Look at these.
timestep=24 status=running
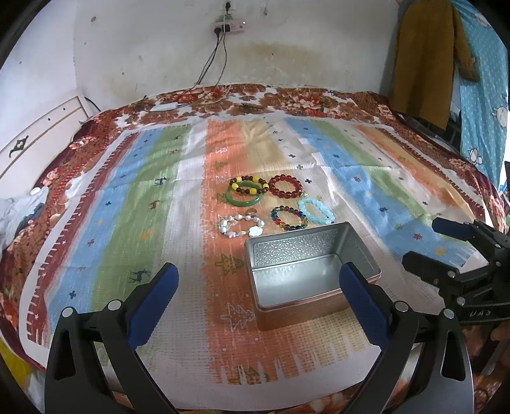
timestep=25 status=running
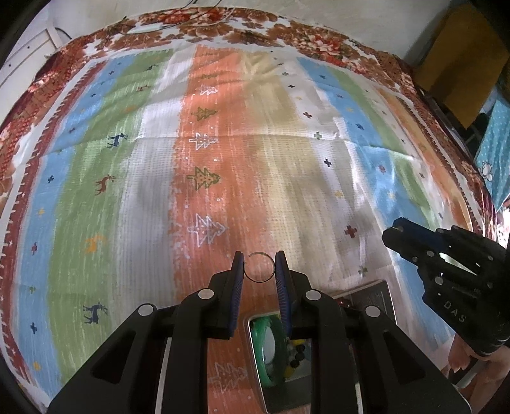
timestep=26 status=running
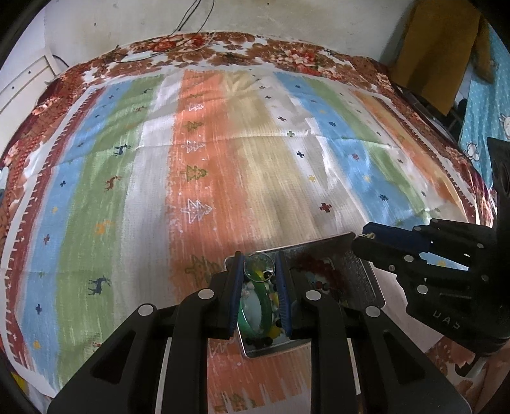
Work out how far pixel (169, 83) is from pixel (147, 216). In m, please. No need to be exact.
0.44 m
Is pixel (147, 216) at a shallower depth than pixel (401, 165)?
Yes
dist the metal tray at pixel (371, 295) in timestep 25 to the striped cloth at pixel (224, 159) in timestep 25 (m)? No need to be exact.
0.24 m
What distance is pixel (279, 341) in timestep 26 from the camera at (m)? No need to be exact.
0.17 m
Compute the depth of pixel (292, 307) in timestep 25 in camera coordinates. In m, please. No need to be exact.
0.07 m
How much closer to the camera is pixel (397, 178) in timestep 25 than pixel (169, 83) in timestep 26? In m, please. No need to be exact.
0.12 m
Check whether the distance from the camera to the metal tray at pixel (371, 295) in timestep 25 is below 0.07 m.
No
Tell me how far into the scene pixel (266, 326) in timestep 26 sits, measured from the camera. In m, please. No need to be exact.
0.18 m
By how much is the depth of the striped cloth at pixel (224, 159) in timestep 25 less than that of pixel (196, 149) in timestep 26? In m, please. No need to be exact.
0.06 m
